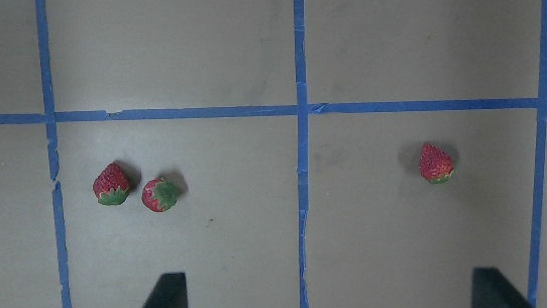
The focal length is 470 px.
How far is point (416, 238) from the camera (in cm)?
47.7
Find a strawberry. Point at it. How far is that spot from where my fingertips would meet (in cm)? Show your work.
Where the fingertips would meet: pixel (326, 281), depth ≈ 16.0 cm
Strawberry: pixel (436, 164), depth ≈ 43.8 cm
Forward = object depth − fingertip depth = 43.8 − 16.0 = 27.8 cm
Right of the fingertips ≈ 12.4 cm
Down from the fingertips ≈ -1.0 cm
Distance = √(forward² + right² + down²) = √(27.8² + 12.4² + (-1.0)²) = 30.5 cm
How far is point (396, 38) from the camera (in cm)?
44.9
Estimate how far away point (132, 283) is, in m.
0.477
